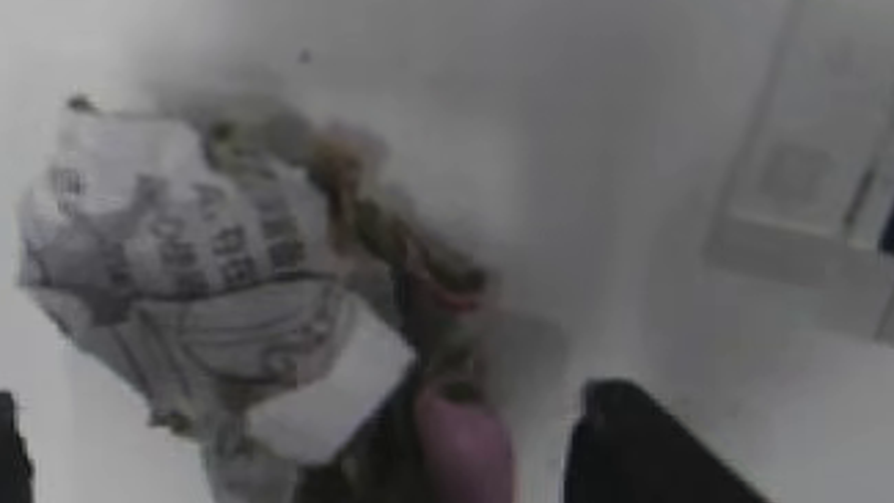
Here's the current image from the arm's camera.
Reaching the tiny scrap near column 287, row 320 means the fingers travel zero millimetres to the left, ten millimetres up and two millimetres forward.
